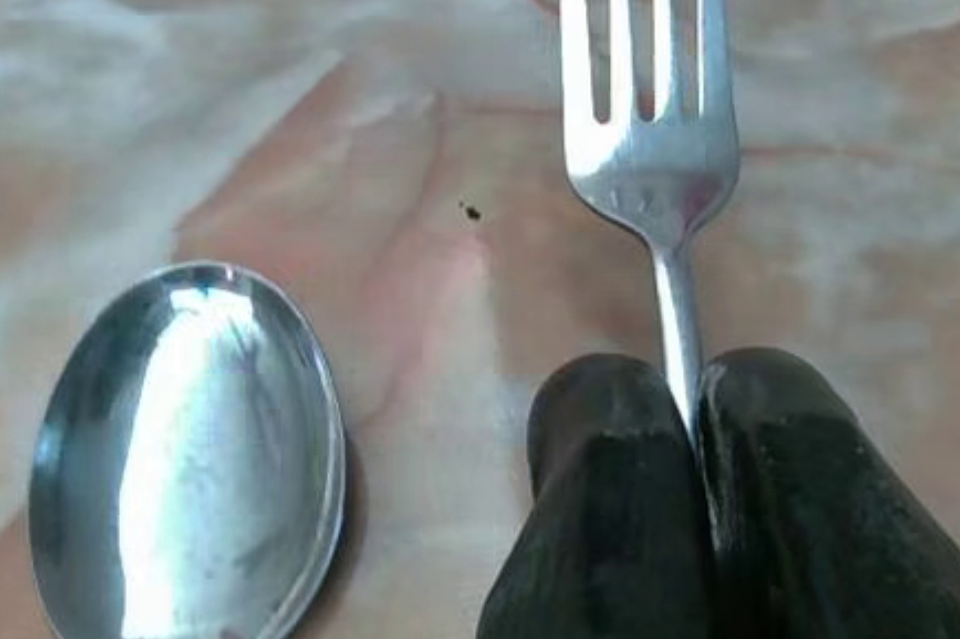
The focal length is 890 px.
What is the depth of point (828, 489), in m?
0.067
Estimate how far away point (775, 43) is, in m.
0.182
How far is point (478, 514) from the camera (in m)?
0.121
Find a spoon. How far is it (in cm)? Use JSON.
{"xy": [184, 489], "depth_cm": 12.2}
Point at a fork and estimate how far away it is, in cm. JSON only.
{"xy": [653, 166], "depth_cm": 14.3}
